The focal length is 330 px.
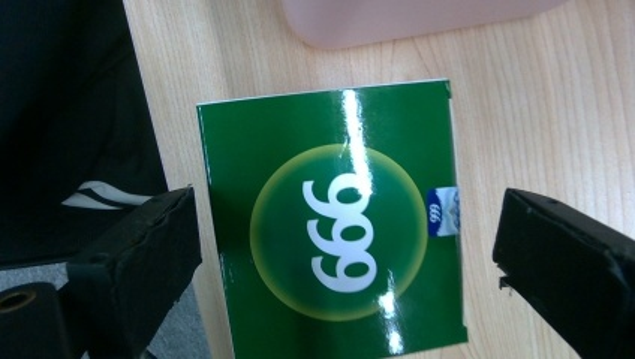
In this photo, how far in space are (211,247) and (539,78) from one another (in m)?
0.204

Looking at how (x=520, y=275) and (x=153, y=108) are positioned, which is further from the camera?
(x=153, y=108)

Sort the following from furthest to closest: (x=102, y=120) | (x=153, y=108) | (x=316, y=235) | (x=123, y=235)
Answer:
1. (x=102, y=120)
2. (x=153, y=108)
3. (x=316, y=235)
4. (x=123, y=235)

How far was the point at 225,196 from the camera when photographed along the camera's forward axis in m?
0.092

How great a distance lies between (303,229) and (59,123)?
0.214 m

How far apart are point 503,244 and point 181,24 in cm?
17.0

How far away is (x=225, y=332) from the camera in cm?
18.0

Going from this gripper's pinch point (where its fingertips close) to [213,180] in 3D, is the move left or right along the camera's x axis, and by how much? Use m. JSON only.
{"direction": "left", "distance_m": 0.038}

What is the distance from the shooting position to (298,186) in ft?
0.309

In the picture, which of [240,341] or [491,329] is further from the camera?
[491,329]

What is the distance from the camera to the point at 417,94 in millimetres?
95

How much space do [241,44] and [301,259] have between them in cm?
12.1

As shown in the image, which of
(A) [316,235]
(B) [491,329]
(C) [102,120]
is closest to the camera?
(A) [316,235]

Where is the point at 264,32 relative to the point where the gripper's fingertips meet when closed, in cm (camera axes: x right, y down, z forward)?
(-3.6, -8.2, 5.4)

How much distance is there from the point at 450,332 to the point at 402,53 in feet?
0.445

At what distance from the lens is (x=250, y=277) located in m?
0.095

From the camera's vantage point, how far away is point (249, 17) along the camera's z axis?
165 mm

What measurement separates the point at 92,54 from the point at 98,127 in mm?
57

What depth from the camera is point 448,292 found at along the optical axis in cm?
10.3

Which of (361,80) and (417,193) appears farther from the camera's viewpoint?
(361,80)

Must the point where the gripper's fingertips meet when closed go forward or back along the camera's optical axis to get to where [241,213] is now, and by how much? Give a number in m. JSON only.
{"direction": "back", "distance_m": 0.019}

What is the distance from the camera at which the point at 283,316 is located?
0.097m

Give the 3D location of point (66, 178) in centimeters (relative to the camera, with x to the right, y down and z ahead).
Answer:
(-19.8, 0.0, 25.5)

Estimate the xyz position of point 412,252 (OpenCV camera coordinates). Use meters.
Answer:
(0.029, 0.022, 0.100)

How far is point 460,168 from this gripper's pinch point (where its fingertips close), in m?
0.100

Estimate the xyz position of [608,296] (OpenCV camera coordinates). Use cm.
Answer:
(5.4, 2.2, 6.0)

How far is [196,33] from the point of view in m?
0.164
